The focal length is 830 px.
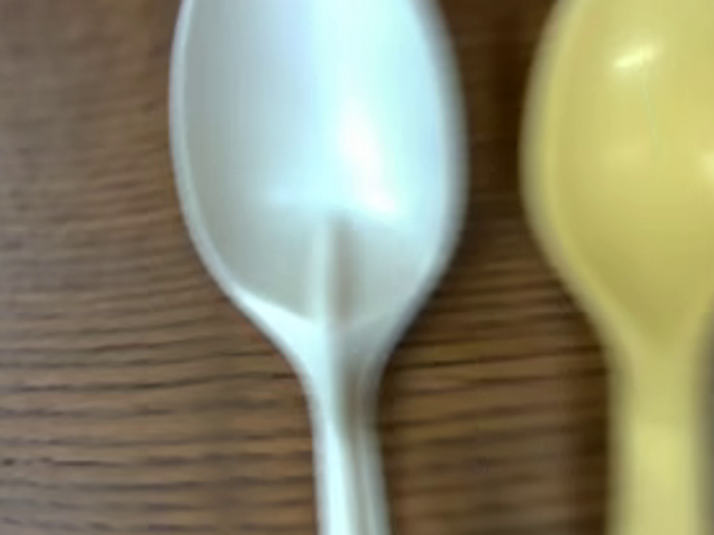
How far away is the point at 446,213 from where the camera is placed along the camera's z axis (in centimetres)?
11.4

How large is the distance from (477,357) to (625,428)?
0.025 metres

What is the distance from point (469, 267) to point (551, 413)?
27 mm

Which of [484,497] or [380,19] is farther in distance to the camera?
[484,497]

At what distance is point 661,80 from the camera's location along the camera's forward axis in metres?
0.103

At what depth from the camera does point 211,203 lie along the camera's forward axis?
0.117m

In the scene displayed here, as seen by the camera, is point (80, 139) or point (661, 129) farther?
point (80, 139)

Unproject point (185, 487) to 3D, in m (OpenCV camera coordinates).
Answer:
(-0.026, 0.034, 0.134)

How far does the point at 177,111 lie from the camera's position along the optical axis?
0.116 meters

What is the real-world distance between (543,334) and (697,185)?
3.4cm

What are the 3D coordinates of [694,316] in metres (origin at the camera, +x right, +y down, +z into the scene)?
(0.047, 0.007, 0.110)

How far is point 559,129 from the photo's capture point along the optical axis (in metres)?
0.109

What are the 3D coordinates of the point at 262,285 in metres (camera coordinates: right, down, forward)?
(-0.013, 0.003, 0.118)

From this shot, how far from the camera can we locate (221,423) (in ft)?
0.432

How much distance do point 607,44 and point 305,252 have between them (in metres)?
0.049

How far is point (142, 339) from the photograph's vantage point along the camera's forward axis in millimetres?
130

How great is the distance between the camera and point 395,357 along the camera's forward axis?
12.8 centimetres

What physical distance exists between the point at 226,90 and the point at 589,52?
0.157 feet

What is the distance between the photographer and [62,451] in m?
0.134

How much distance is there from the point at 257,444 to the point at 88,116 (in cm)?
5.5
